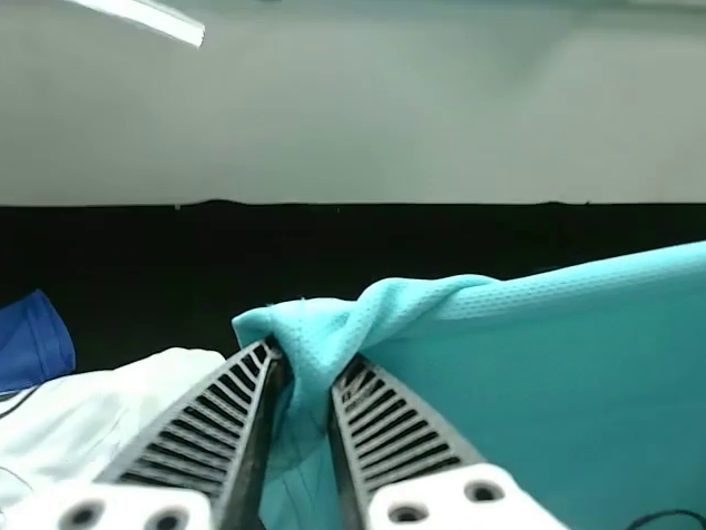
Prompt: What's the distance from my viewpoint to the spot at 424,502 in mm? Format: JSON
Response: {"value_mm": 74}

Prompt: In this picture, how far from the camera is the spot at 457,507 in mm? Format: JSON
Response: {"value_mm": 73}

Prompt: i need the depth for the spot at 159,444
I need it in mm. Format: JSON
Response: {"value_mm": 86}

Prompt: How far away does the spot at 409,510 sit from the point where this was shot in mm? Format: JSON
Response: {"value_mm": 75}

Prompt: Give me the depth of the spot at 411,509. I need it in mm. Format: JSON
Response: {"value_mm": 74}

Prompt: How far off is the spot at 126,504 from whoever took this picture in mm? Format: JSON
Response: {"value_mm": 70}

Prompt: distance camera the spot at 193,511
I need it in mm. Format: JSON
Response: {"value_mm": 70}

